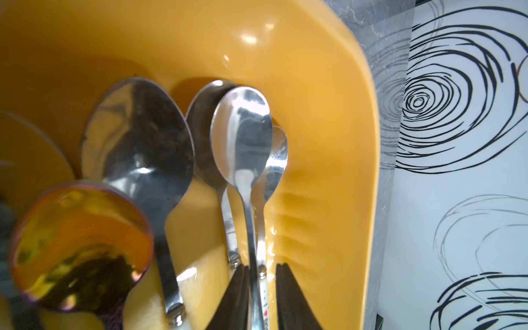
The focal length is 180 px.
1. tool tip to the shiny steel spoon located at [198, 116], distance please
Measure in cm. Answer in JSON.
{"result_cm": 7.7}
